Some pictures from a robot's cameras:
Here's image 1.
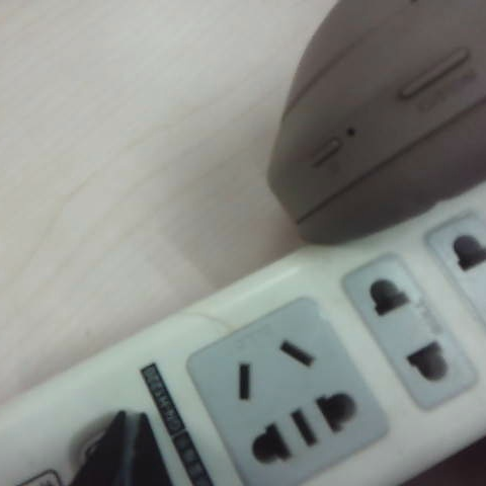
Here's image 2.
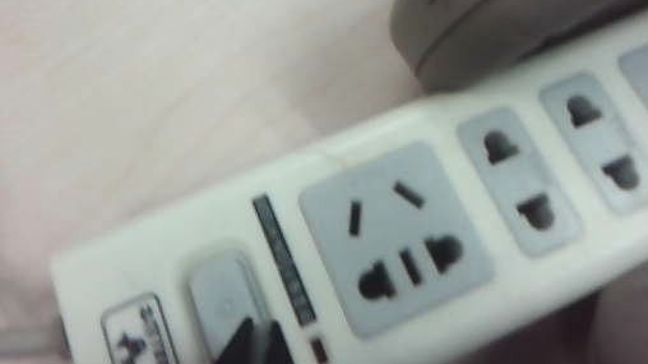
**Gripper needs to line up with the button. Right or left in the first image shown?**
right

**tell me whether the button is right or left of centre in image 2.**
left

